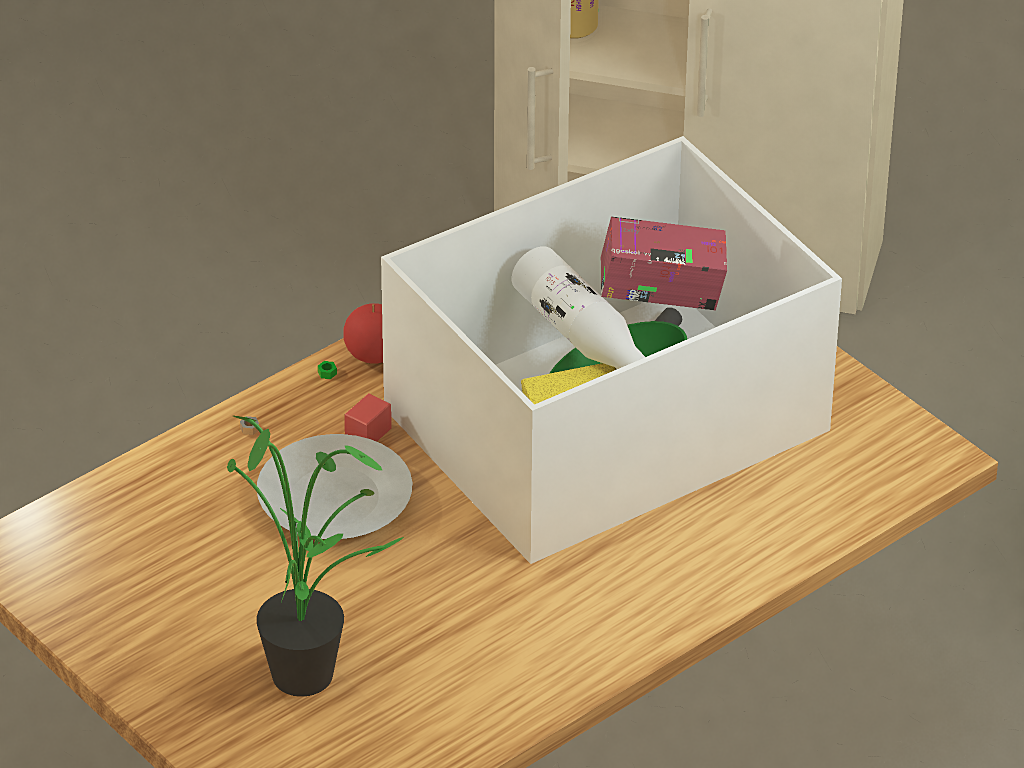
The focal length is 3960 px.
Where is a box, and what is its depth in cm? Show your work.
Pixel: (663, 263)
Edge pixels: (601, 256), (726, 271)
Size in the image = sqrt((726 - 601)^2 + (271 - 256)^2) = 126 px
True size ≈ 13.8 cm
Distance = focal length * true size / size in the image = 3960 * 13.8 / 126 = 433.7 cm
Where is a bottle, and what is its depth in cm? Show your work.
Pixel: (574, 308)
Edge pixels: (559, 331), (597, 292)
Size in the image = sqrt((597 - 559)^2 + (331 - 292)^2) = 54 px
True size ≈ 6.0 cm
Distance = focal length * true size / size in the image = 3960 * 6.0 / 54 = 440.0 cm
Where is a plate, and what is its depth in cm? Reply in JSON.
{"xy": [338, 485], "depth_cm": 434.5}
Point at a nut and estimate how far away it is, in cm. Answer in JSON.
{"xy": [327, 370], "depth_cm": 448.0}
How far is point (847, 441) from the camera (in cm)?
441.0
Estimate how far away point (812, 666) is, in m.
5.236
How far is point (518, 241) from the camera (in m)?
4.403
